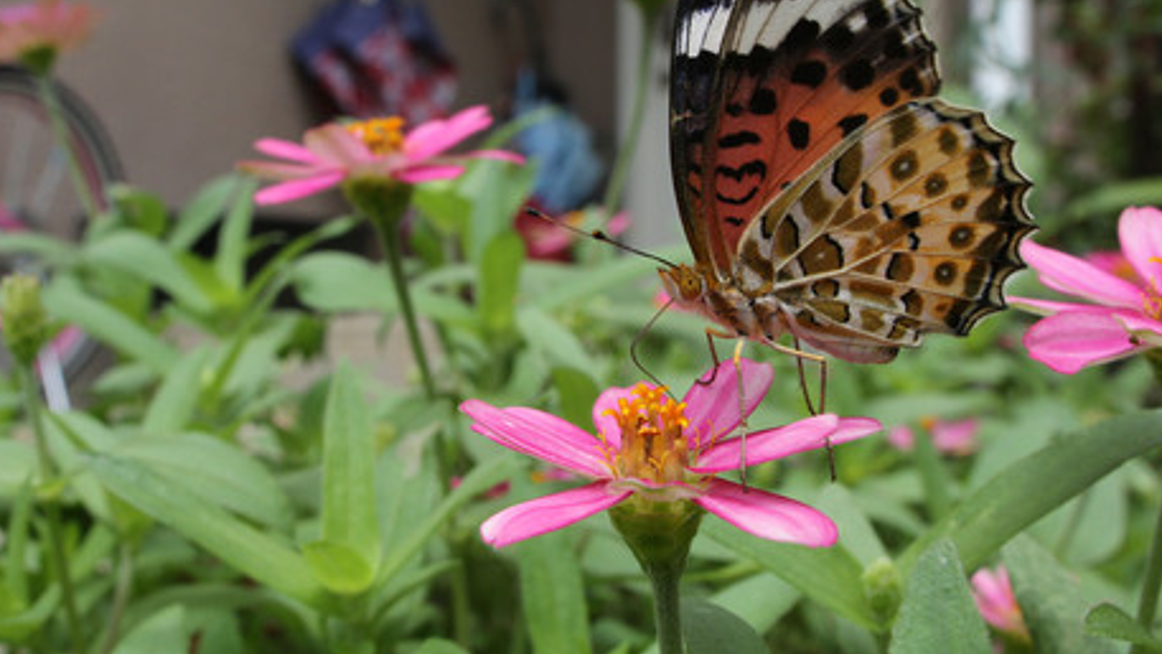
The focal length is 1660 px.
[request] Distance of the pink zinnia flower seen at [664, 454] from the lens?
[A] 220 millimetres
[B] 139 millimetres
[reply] [B]
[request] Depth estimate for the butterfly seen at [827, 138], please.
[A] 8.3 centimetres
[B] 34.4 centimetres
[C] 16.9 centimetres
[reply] [C]
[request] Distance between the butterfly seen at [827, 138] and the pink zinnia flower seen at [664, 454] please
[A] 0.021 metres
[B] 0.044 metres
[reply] [B]
